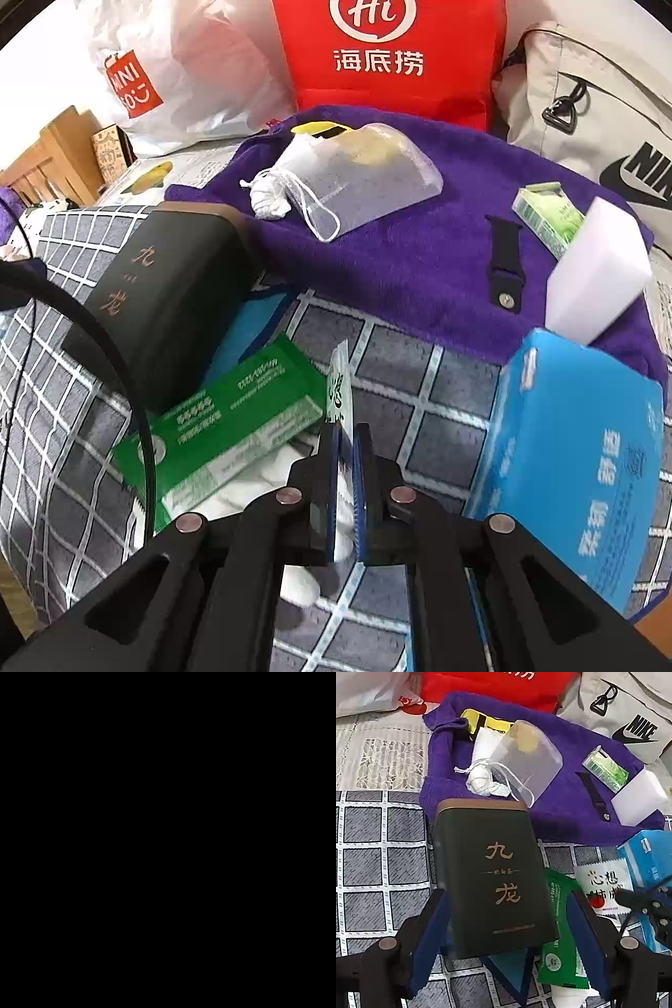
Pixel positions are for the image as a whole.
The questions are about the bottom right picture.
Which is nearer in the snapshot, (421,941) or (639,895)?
(421,941)

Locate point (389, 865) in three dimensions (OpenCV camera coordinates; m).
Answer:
(-0.100, 0.023, 0.201)

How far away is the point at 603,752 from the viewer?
37.4 cm

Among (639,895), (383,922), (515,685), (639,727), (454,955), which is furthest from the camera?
(639,727)

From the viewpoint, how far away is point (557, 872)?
265 millimetres

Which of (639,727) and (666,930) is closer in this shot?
(666,930)

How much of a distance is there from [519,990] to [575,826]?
0.178m

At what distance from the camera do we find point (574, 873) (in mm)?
279

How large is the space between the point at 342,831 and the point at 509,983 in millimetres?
202

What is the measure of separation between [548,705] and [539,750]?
130mm

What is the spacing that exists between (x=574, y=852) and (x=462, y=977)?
7.43 inches

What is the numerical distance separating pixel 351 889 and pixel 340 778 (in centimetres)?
12.7

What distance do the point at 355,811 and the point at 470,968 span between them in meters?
0.175

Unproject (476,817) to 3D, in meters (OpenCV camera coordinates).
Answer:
(-0.021, -0.017, 0.191)

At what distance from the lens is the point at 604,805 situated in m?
0.350

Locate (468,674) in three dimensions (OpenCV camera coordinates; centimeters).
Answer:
(-5.4, -24.1, 30.3)

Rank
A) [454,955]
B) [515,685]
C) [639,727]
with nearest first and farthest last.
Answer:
[454,955] < [515,685] < [639,727]

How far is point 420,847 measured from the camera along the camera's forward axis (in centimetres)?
22.0

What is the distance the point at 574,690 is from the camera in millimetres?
374

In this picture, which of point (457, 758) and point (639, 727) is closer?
point (457, 758)

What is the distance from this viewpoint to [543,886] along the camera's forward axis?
0.185 metres

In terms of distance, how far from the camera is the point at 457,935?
0.490ft

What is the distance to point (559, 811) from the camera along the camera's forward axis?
0.307 meters
